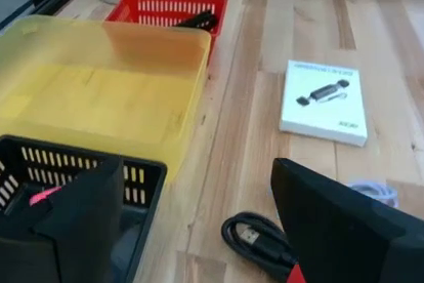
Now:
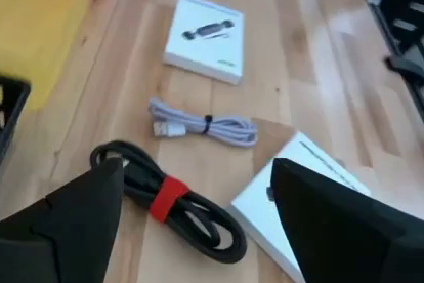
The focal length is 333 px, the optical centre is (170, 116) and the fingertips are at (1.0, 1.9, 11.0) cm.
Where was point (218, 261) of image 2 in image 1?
out of view
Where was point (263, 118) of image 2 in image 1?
[401, 180]
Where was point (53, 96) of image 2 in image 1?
[182, 173]
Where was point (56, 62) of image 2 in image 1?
[183, 142]
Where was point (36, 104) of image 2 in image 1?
[168, 181]
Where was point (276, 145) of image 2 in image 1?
[422, 210]
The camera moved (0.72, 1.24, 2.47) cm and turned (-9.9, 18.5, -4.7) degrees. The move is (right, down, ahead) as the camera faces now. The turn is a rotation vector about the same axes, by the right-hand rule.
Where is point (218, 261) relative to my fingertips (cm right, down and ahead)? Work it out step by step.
Match in image 1: out of view, so can't triangulate
Depth ≈ 22.6 cm
Right of the camera ≈ 3.3 cm
Down from the camera ≈ 10.0 cm
From the fingertips = (right, down, depth) - fingertips = (3.3, 10.0, 22.6) - (1.0, 1.9, 11.0) = (2.3, 8.1, 11.6) cm
If I closed now, would that point be between the fingertips? no
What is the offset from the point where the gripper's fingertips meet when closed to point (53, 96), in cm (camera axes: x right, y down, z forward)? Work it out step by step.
Match in image 1: (182, 173)
Lens distortion: small
Corrected for the turn = (182, 173) rotated by (9.9, -18.5, 4.7) degrees = (70, 112)
Disparity in x = 70 - 53 = 17 px
Pixels from centre = 70 - 170 = -100 px
Depth = (focal length * move right - pixels from centre * move ahead) / disparity = (333 * 0.72 - (-100) * 2.47) / 17 = (239.76 - (-247)) / 17 = 486.76 / 17 = 28.6 cm
Right of the camera = (x - centre x) * depth / focal length = (53 - 170) * 28.6 / 333 = -10.0 cm
Down from the camera = (y - centre y) * depth / focal length = (96 - 116) * 28.6 / 333 = -1.7 cm
From the fingertips = (right, down, depth) - fingertips = (-10.0, -1.7, 28.6) - (1.0, 1.9, 11.0) = (-11.0, -3.6, 17.6) cm
If I closed now, would that point be between the fingertips? no
